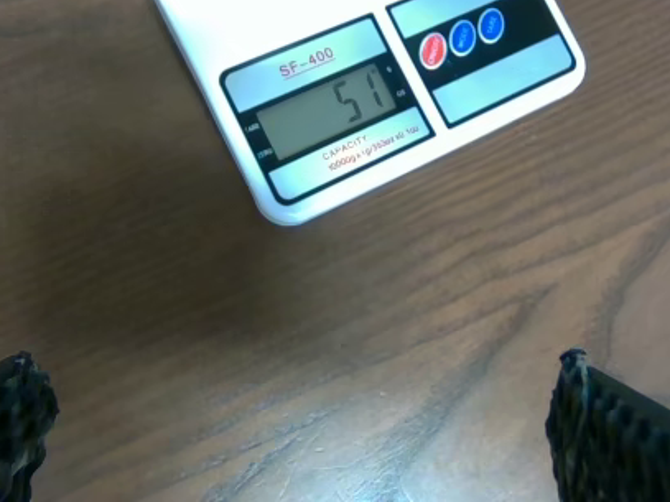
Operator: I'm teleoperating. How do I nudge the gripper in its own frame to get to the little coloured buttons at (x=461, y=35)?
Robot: 6cm to the right, 4cm up, 15cm forward.
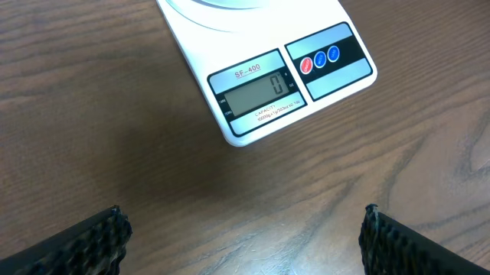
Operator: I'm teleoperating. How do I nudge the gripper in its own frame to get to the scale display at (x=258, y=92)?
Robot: 1cm to the right, 2cm up, 13cm forward.
